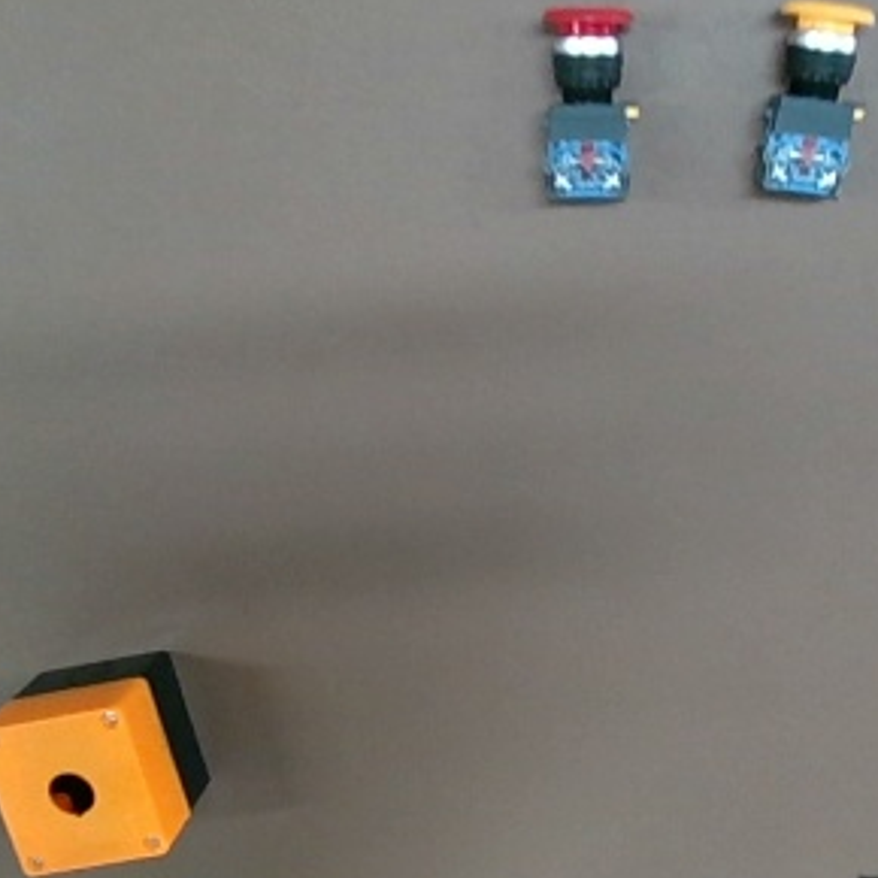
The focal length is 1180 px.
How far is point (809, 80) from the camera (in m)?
0.49
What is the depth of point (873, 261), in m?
0.53
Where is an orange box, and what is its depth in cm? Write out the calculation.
Location: (92, 764)
Edge pixels: (63, 671), (124, 861)
Apparent size = sqrt((124 - 63)^2 + (861 - 671)^2) = 200 px
Physical size ≈ 9.7 cm
Depth = focal length * physical size / apparent size = 1180 * 9.7 / 200 = 57.2 cm
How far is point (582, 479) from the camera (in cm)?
56.0
